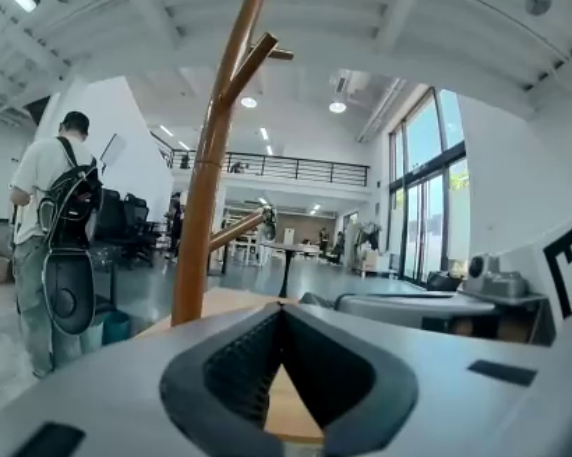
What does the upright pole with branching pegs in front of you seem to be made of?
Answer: Glossy brown wood
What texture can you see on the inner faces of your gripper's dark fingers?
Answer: Small raised bumps or ridges
depth check: point (246, 39) beyond point (384, 36)?
Answer: Nope.
I want the depth gap: how far behind point (190, 14) is point (131, 222)? Answer in m.
Answer: by 1.850 m
Checking: how far is the coat rack at (207, 188) from my camera right now? Answer in m.
Answer: Roughly 0.207 m from the viewpoint.
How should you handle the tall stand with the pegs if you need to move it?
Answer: Grip its main upright firmly and move it slowly, keeping it vertical so it doesn't tip over.
how much farther is point (124, 66) compared to point (289, 3)
Answer in m.
Answer: About 0.395 m.
